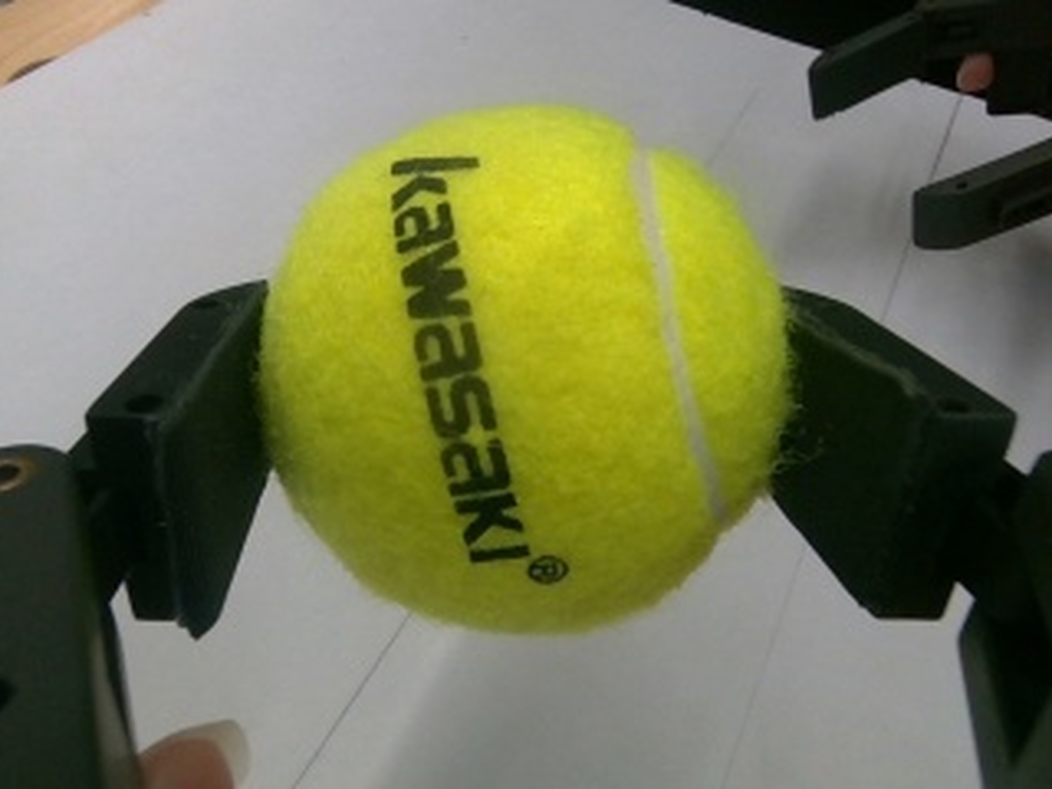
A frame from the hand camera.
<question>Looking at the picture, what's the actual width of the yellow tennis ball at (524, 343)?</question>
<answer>0.06 meters</answer>
